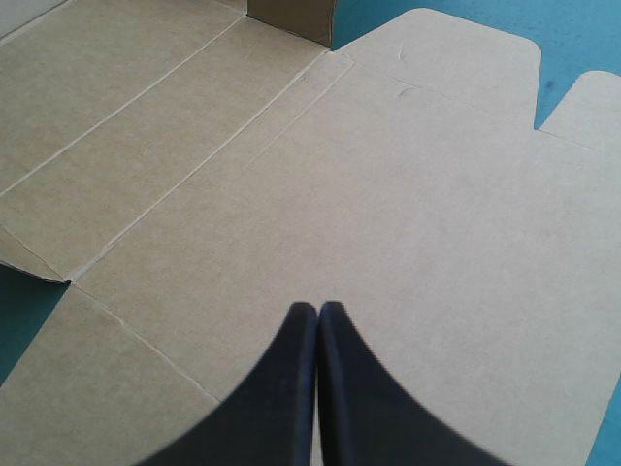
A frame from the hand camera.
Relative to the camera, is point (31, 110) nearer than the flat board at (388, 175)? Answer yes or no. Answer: no
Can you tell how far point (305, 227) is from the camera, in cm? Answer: It's about 31.1 centimeters away.
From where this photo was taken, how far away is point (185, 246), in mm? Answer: The depth is 306 millimeters.
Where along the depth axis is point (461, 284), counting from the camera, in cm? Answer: Close to 28.3 centimeters.
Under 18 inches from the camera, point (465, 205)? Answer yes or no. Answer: yes
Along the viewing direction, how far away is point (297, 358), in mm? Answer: 90 millimeters from the camera.
